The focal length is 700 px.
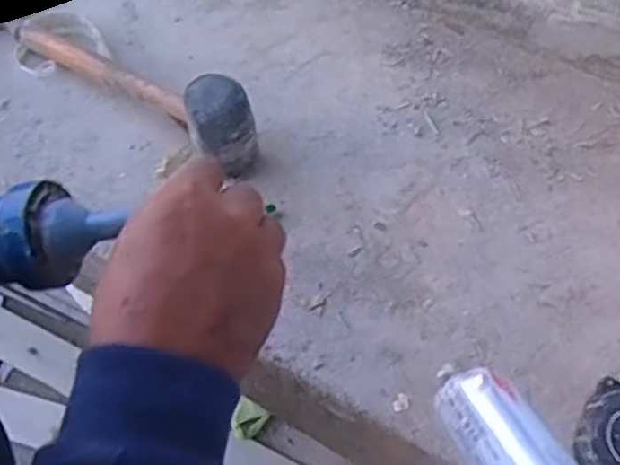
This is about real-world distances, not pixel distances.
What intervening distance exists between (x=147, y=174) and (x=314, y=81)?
8.41 inches

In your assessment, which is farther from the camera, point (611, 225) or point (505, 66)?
point (505, 66)

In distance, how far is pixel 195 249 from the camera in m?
0.290

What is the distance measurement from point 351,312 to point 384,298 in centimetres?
3.3

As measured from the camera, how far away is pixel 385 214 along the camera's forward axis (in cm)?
67.9

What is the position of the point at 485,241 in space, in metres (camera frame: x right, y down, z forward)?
(0.165, 0.008, 0.665)

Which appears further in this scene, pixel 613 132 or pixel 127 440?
pixel 613 132

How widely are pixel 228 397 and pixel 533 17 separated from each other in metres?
0.630

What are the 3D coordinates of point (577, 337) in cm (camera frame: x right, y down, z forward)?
(23.0, 9.0, 60.9)

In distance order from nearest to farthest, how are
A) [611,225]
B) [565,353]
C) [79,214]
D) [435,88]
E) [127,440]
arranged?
[127,440] → [79,214] → [565,353] → [611,225] → [435,88]

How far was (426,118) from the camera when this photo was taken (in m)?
0.747

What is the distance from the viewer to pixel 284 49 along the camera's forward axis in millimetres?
808

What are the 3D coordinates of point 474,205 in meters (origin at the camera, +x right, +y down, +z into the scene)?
(0.159, -0.027, 0.685)

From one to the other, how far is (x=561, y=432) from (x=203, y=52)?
1.789 feet

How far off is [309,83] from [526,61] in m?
0.244

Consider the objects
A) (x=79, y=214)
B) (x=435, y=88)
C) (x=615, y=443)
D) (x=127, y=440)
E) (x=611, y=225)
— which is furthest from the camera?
(x=435, y=88)

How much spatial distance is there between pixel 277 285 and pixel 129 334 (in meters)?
0.074

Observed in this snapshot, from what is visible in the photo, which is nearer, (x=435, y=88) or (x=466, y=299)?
(x=466, y=299)

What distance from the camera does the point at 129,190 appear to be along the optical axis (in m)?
0.697

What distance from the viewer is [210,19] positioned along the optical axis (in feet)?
2.756

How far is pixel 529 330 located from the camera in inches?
24.10

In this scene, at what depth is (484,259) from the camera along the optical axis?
653 millimetres

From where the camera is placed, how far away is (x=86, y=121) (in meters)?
0.748
